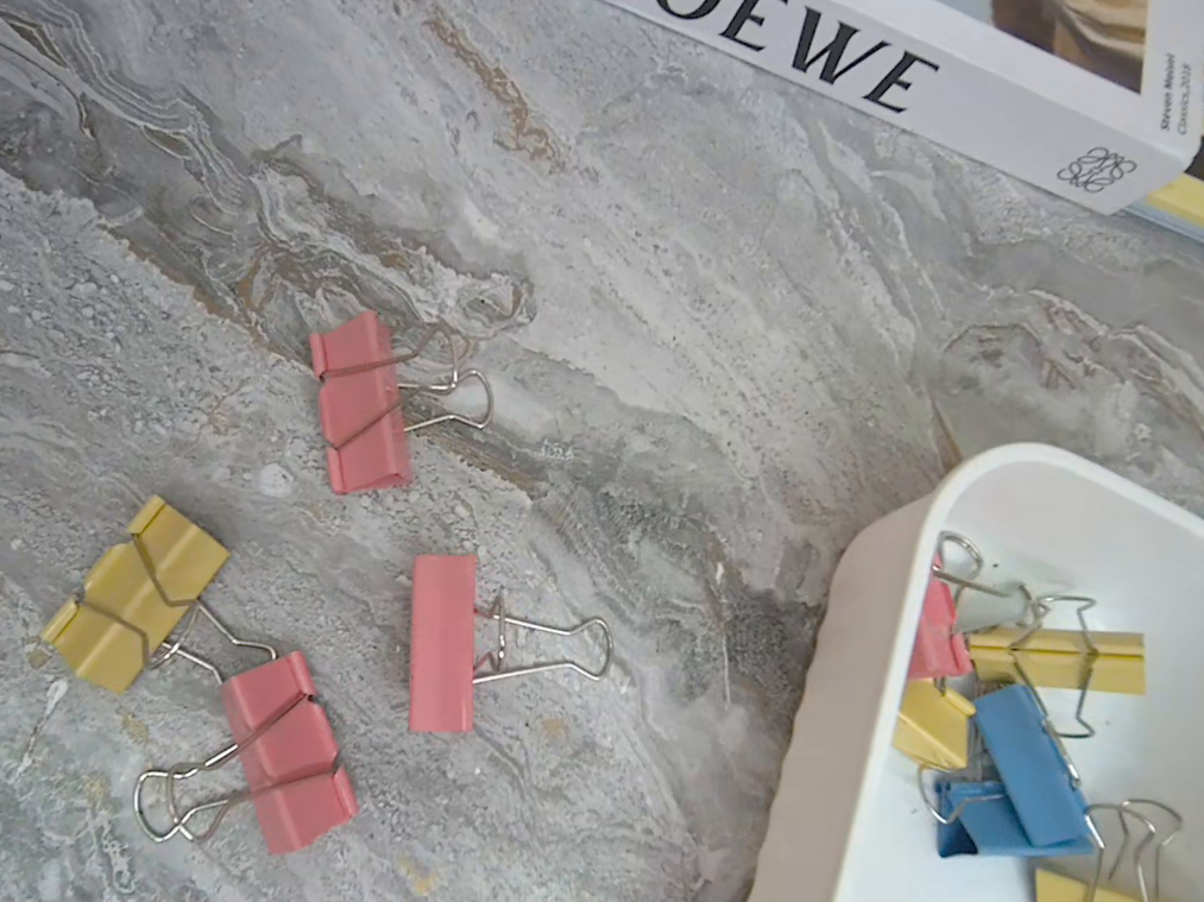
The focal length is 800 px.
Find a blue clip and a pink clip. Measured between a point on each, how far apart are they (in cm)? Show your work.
Blue clip: at (1033, 765), depth ≈ 28.1 cm
Pink clip: at (281, 726), depth ≈ 23.4 cm
Gap in the image plane ≈ 25.0 cm
Depth gap = 28.1 - 23.4 = 4.7 cm
Distance = √(gap in the image plane² + depth gap²) = √(25.0² + 4.7²) = 25.4 cm
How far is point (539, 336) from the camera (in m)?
0.286
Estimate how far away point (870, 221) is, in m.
0.326
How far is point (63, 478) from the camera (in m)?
0.244
